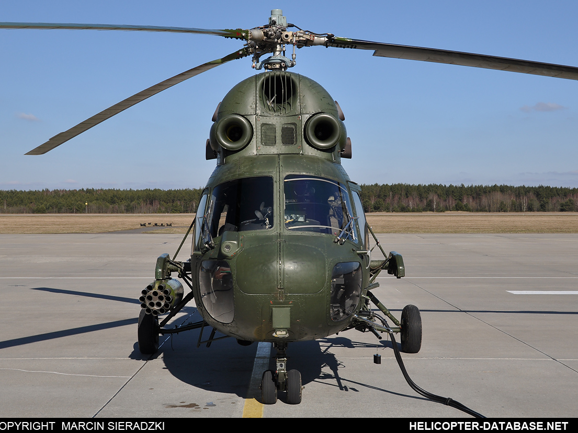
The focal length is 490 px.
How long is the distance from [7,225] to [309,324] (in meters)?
58.2

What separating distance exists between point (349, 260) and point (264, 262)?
96 cm

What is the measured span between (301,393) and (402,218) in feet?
251

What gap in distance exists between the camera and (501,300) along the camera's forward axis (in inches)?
463

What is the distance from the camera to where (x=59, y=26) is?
15.6 ft

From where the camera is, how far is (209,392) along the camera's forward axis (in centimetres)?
553

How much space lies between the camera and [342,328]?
17.3 ft

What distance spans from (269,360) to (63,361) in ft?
9.44

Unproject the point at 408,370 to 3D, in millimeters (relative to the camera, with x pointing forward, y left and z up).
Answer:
(6493, -1568, -2023)

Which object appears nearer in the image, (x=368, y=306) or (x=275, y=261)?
(x=275, y=261)

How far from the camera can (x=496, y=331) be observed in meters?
8.61

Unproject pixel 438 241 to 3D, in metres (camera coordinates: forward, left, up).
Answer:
(30.45, -9.22, -1.55)

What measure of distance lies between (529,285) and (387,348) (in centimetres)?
825

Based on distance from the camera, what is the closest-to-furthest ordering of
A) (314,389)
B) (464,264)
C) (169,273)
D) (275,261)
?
1. (275,261)
2. (314,389)
3. (169,273)
4. (464,264)

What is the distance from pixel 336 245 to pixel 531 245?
85.5 feet

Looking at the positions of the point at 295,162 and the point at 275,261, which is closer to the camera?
the point at 275,261

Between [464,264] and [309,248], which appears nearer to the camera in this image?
[309,248]

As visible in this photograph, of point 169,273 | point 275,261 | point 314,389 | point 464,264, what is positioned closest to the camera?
point 275,261

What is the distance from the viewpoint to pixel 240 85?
6.61 meters

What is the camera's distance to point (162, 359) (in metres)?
6.96

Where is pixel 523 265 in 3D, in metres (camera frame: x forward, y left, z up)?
(18.71, -8.84, -1.85)

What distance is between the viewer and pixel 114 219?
77219 mm

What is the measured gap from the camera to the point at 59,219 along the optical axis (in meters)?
74.6
